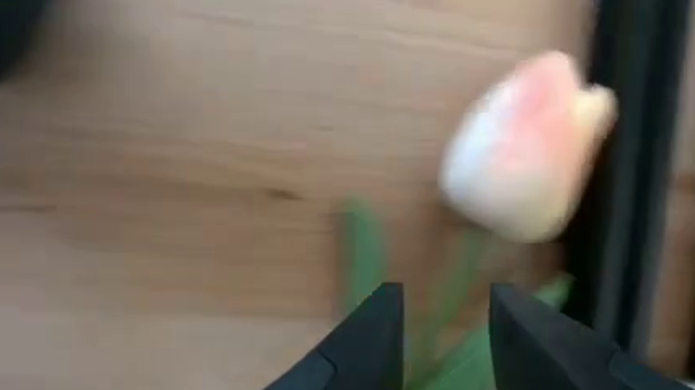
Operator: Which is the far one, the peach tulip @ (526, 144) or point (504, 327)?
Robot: peach tulip @ (526, 144)
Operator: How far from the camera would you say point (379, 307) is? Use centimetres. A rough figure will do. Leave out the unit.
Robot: 9
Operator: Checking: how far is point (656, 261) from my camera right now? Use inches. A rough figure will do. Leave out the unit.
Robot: 6
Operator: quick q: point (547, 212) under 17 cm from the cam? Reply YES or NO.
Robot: YES
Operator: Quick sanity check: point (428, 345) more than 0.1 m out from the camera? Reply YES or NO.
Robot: YES
